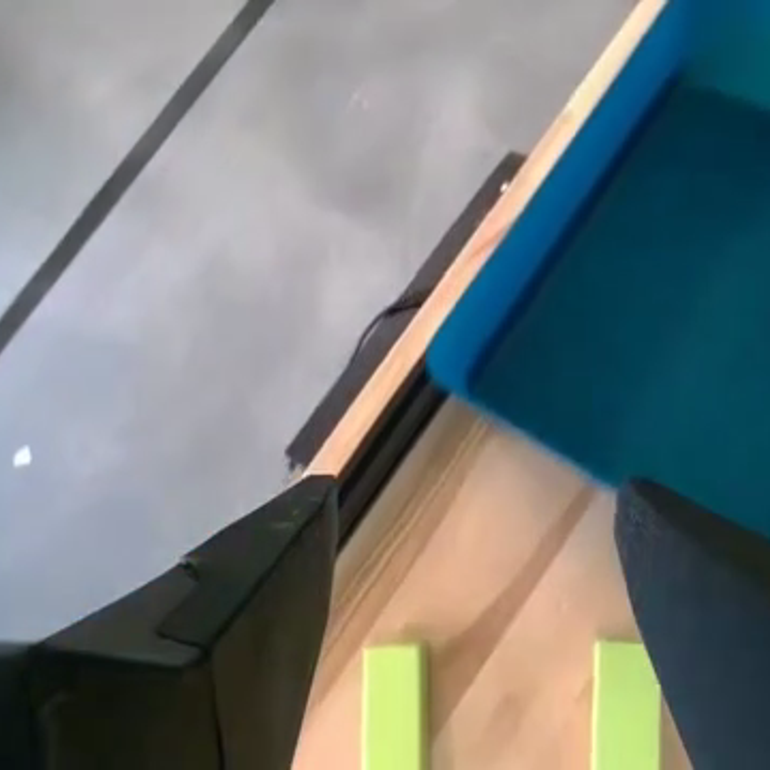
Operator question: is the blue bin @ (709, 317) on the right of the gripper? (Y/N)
Y

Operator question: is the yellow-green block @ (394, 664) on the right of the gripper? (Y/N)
N

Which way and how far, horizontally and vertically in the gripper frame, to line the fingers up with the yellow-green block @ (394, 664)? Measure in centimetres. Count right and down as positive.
[-2.6, 18.3]

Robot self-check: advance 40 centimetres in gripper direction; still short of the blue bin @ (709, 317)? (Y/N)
N

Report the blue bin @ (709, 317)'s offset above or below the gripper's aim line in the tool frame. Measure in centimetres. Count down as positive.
3.1

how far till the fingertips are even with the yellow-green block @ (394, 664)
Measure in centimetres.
17.3

